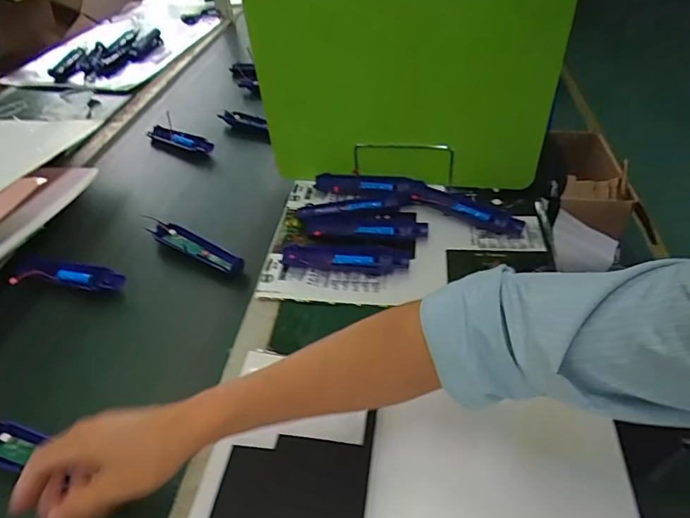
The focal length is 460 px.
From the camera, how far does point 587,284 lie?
30.7cm

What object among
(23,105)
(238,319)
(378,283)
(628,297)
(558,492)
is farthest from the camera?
(23,105)

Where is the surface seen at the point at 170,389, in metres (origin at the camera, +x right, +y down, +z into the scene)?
(-0.239, 0.179, 0.628)

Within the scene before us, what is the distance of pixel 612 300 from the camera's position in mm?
288

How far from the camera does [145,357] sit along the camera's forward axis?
0.618 meters

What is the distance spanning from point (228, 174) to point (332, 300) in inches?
17.62

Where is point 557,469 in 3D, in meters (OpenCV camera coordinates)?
(0.176, 0.174, 0.380)

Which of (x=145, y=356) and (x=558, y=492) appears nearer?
(x=558, y=492)

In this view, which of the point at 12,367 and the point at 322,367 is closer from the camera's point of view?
the point at 322,367

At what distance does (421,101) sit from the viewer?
1.892 ft

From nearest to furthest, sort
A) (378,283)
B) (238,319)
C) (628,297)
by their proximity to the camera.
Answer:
(628,297) → (378,283) → (238,319)

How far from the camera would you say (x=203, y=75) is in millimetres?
1182

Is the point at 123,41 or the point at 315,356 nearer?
the point at 315,356

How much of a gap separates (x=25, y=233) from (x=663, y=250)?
1566mm

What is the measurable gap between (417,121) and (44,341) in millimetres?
561

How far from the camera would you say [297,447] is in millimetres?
431

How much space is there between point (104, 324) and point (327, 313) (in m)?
0.294

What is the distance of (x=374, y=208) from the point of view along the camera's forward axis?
0.689 meters

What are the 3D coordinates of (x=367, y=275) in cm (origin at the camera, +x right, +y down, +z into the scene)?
(3.0, 2.1, 59.5)

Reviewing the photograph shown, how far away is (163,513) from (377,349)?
28.5 cm

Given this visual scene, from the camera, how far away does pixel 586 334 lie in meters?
0.292

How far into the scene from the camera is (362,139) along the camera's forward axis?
700 millimetres

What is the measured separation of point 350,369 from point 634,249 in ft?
4.293
